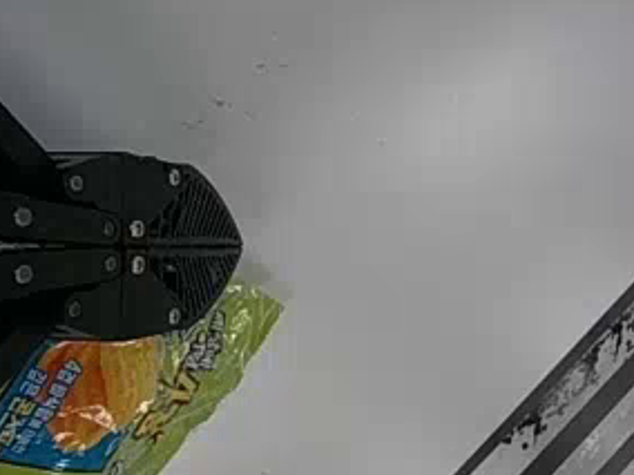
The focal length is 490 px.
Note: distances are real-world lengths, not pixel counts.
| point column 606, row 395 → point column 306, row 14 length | 109.2 in |
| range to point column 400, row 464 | 15.3 in |
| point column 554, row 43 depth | 10.8 in |
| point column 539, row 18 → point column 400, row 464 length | 13.5 in |
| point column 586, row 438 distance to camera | 97.2 in |
